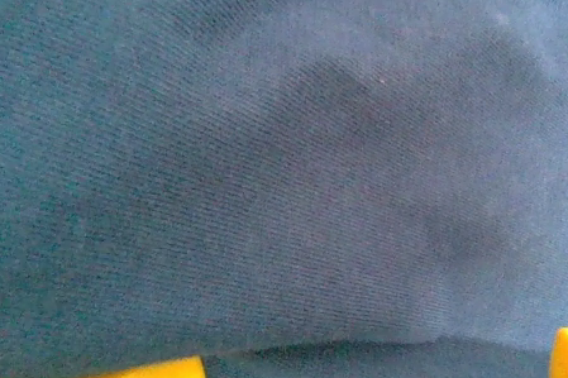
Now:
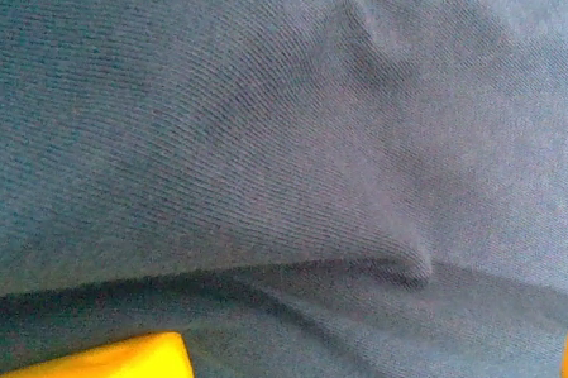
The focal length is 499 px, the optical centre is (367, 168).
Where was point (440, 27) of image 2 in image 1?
[459, 64]
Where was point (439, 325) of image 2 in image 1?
out of view
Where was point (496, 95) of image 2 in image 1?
[526, 135]
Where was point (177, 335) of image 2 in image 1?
moved
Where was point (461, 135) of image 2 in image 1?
[482, 182]
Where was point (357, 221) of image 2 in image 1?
[358, 281]
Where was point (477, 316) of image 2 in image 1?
out of view
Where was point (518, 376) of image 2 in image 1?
out of view
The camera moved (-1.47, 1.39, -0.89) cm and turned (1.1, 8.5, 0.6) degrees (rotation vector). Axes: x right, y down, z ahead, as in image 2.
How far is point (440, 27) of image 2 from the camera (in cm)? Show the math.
Same point in image 1: (459, 64)
Lens distortion: small
Corrected for the turn = (459, 64) rotated by (-1.1, -8.5, -0.6) degrees = (383, 75)
Parallax in x = 383 - 440 = -57 px
Pixels from centre = 383 - 367 = 16 px
Depth = (focal length · move right - pixels from centre · move ahead) / parallax = (499 · (-1.47) - 16 · (-0.89)) / (-57) = (-733.53 - (-14.24)) / (-57) = -719.29 / (-57) = 12.6 cm
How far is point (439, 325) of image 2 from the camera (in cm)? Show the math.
Same point in image 1: out of view, so can't triangulate
Estimated depth ≈ 12.5 cm
